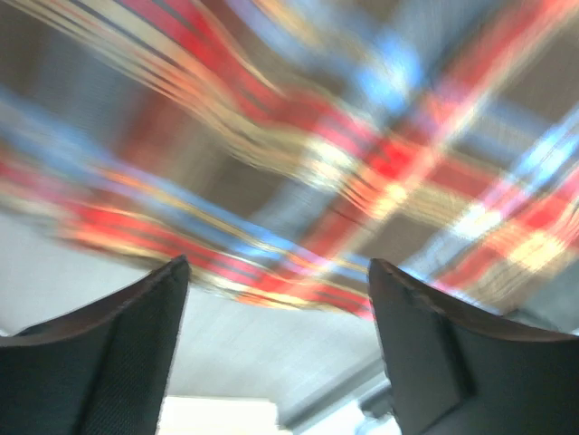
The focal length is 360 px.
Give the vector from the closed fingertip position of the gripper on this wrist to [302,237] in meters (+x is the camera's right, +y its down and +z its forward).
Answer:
(0.011, -0.007, 0.073)

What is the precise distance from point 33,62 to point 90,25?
3.1 cm

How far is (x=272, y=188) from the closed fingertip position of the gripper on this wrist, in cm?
6.0

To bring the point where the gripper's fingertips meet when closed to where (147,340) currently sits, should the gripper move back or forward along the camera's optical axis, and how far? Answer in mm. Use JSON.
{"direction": "back", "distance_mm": 48}

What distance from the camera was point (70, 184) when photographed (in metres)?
0.186

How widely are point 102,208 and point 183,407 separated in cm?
23.8

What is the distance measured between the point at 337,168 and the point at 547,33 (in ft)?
0.357

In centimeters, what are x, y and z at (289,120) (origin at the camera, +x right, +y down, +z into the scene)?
(0.0, -4.8, 17.1)

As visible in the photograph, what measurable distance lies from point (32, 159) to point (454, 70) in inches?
8.18

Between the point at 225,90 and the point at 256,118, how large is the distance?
0.019m

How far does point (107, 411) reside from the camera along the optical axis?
7.9 centimetres

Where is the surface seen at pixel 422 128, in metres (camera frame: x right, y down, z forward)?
(0.067, -0.046, 0.179)

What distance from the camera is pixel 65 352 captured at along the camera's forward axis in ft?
0.207

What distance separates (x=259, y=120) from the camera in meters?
0.170

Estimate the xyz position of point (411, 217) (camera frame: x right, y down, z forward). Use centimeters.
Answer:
(7.4, -0.1, 21.7)

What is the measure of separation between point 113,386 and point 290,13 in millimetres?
142

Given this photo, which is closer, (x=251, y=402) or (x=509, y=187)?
(x=509, y=187)

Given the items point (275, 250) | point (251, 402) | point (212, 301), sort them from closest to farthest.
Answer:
1. point (275, 250)
2. point (212, 301)
3. point (251, 402)

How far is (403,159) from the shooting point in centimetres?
19.0

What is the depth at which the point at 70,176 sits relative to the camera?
18.3 cm

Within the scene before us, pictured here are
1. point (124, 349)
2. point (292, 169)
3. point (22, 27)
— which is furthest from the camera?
point (292, 169)

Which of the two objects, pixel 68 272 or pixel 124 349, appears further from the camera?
pixel 68 272

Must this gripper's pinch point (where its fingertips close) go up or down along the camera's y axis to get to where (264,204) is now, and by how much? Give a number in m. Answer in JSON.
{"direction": "up", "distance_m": 0.027}

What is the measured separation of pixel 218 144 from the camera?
6.98 inches

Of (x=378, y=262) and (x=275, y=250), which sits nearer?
(x=378, y=262)

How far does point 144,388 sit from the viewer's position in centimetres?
10.0

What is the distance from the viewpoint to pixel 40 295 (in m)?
0.243
